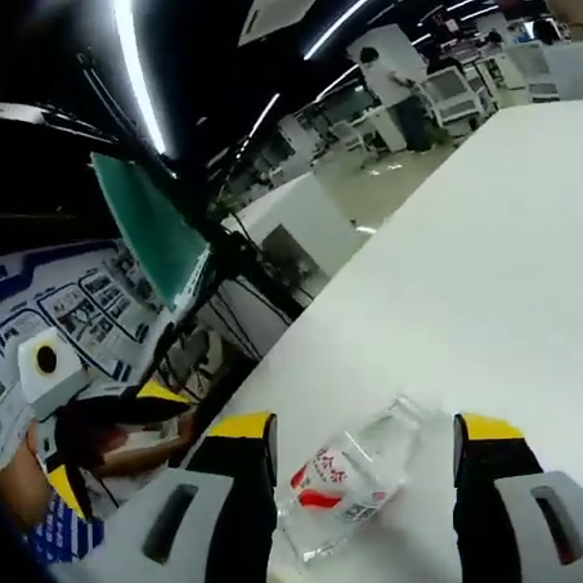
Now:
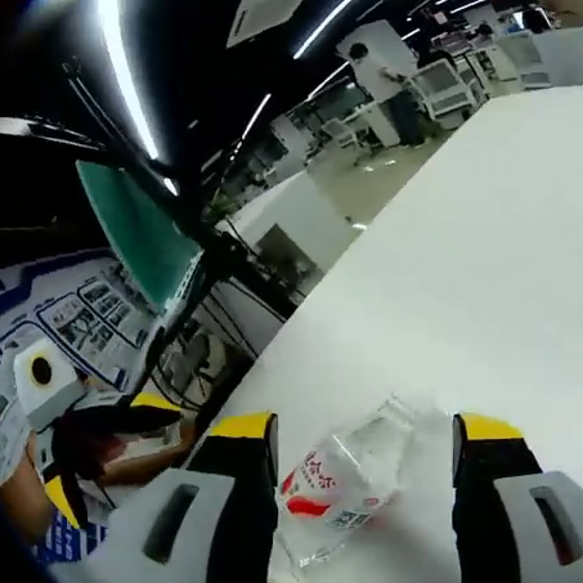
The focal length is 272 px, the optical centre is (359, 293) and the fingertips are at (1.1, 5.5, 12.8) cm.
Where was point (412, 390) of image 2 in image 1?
[417, 391]
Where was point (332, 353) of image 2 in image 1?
[338, 355]
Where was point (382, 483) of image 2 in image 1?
[389, 480]
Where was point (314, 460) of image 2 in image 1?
[327, 454]
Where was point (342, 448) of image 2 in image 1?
[354, 443]
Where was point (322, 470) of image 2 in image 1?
[334, 464]
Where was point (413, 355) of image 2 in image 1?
[419, 358]
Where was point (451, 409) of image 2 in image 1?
[452, 410]
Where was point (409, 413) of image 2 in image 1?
[418, 412]
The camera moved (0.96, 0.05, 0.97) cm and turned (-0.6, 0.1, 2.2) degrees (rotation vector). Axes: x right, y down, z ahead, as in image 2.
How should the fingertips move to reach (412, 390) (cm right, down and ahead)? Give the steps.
In image 1: (417, 391)
Lens distortion: small
With the camera's turn undone = (417, 391) rotated by (0.6, -0.1, -2.2) degrees = (420, 385)
Shift in x = 420 - 412 = 8 px, too small to triangulate
Depth by eye ≈ 19.9 cm
Right of the camera ≈ 4.1 cm
Down from the camera ≈ 7.5 cm
From the fingertips = (right, down, depth) - fingertips = (4.1, 7.5, 19.9) - (1.1, 5.5, 12.8) = (3.0, 2.0, 7.1) cm
Between the fingers? no
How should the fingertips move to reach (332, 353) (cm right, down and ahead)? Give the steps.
In image 1: (338, 355)
Lens distortion: small
With the camera's turn undone = (338, 355) rotated by (0.6, -0.1, -2.2) degrees = (340, 353)
Shift in x = 340 - 332 = 8 px, too small to triangulate
Depth by eye ≈ 28.7 cm
Right of the camera = (x - centre x) × depth / focal length = (332 - 359) × 28.7 / 272 = -2.8 cm
Down from the camera = (y - centre y) × depth / focal length = (353 - 293) × 28.7 / 272 = 6.3 cm
From the fingertips = (right, down, depth) - fingertips = (-2.8, 6.3, 28.7) - (1.1, 5.5, 12.8) = (-3.9, 0.8, 15.9) cm
Between the fingers? no
